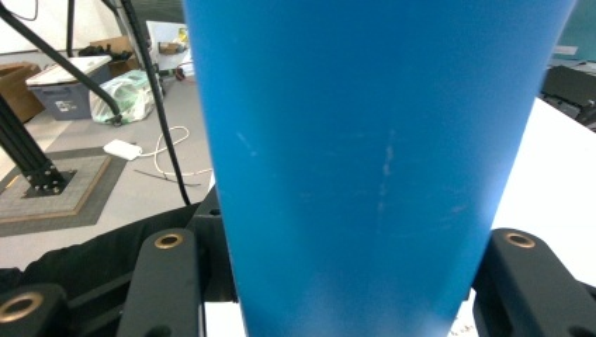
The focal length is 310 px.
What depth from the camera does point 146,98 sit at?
81.37 inches

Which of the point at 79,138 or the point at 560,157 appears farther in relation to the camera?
the point at 79,138

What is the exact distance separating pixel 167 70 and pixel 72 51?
0.97 meters

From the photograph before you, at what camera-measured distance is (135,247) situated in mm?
427

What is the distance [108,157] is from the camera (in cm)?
165.6

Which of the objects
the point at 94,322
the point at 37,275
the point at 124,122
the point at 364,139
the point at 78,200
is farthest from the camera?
the point at 124,122

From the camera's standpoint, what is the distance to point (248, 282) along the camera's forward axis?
65 mm

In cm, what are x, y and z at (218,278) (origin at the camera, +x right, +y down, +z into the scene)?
(-2.1, 3.0, 8.2)

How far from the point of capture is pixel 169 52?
2632 millimetres

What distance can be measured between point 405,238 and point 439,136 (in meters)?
0.02

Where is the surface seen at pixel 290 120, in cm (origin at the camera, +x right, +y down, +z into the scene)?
(-0.1, -0.6, 4.1)

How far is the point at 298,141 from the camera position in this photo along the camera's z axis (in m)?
0.04

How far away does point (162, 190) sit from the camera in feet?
4.70

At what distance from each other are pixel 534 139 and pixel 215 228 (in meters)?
0.52

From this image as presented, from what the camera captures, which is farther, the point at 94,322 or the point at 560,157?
the point at 560,157

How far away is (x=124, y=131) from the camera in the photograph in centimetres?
190.1

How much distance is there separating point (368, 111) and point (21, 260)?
5.157 feet

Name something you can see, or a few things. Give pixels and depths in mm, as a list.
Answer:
- blue wall (366, 141): 41 mm
